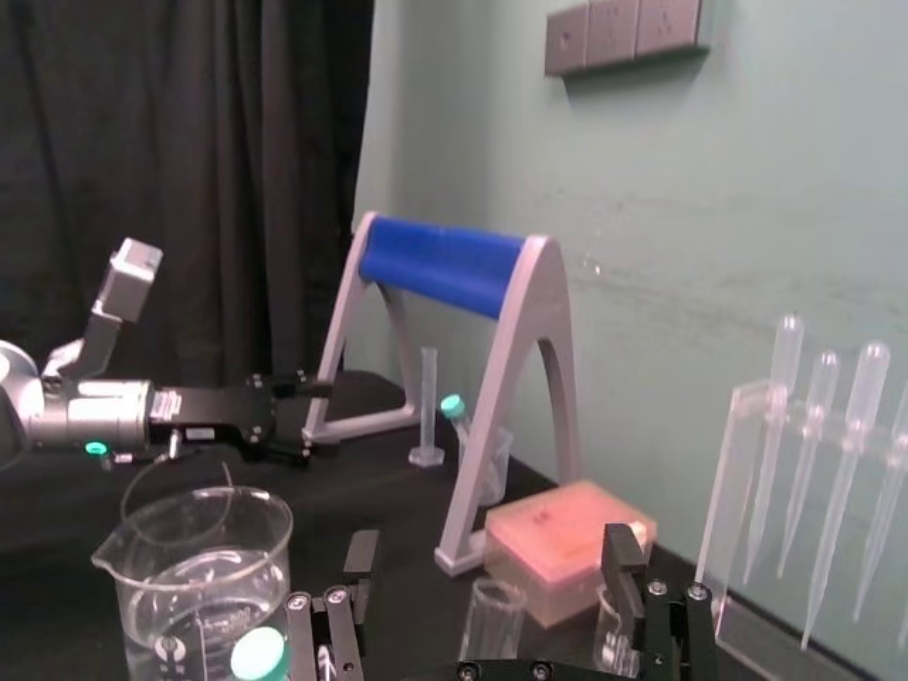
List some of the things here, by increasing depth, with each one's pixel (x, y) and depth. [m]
1. clear plastic pipette: [873, 365]; 0.316 m
2. glass beaker: [197, 572]; 0.327 m
3. clear plastic pipette: [826, 368]; 0.336 m
4. clear plastic pipette: [790, 329]; 0.343 m
5. small clear beaker: [613, 654]; 0.364 m
6. pink plastic box: [548, 545]; 0.418 m
7. blue and white rack: [518, 284]; 0.429 m
8. small clear beaker: [494, 484]; 0.567 m
9. clear pipette stand: [800, 561]; 0.645 m
10. clear graduated cylinder: [426, 454]; 0.651 m
11. grey wall switch: [612, 33]; 0.754 m
12. grey wall switch: [566, 37]; 0.817 m
13. black curtain: [224, 136]; 1.028 m

